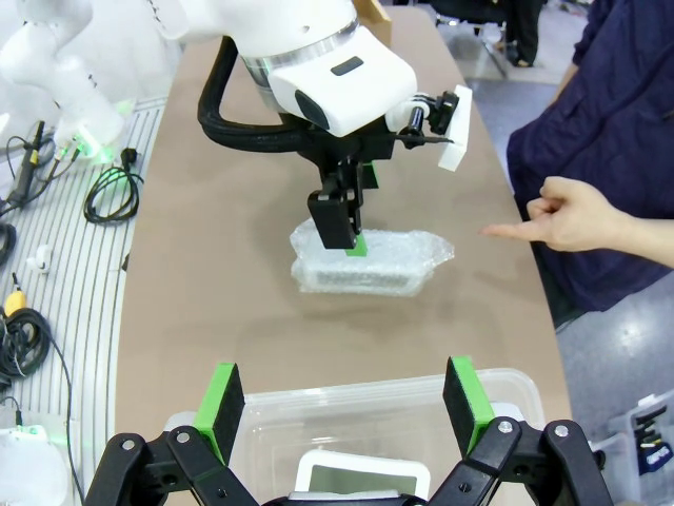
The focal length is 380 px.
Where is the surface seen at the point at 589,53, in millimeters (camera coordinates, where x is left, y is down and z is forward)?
(-377, -313, 427)

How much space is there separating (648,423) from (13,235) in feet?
7.223

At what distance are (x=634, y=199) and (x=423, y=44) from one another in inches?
21.66

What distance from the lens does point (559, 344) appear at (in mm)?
1327

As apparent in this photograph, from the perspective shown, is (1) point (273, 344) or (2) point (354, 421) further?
(1) point (273, 344)

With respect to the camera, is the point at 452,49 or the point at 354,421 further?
the point at 452,49

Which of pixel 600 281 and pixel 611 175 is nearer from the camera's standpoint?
pixel 611 175

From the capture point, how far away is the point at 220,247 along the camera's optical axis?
53.0cm

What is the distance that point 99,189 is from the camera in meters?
0.744

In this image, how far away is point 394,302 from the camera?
0.484m

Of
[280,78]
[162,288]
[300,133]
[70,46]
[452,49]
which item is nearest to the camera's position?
[280,78]

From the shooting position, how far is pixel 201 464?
0.083 m

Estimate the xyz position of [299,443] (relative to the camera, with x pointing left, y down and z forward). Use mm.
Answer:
(45, 214, 420)

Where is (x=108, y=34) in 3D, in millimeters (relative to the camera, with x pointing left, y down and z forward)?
(1140, -1132, 1428)

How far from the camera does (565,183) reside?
0.373m

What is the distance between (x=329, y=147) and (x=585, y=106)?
443mm

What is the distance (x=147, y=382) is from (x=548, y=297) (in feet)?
2.201

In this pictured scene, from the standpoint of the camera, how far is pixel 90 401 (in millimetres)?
559

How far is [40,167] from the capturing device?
2.691ft

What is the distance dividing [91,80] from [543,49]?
281.8 centimetres

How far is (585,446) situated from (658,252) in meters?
0.407

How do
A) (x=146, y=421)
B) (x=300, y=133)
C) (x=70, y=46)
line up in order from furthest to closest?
(x=70, y=46) → (x=146, y=421) → (x=300, y=133)

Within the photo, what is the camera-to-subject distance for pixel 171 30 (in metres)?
0.230
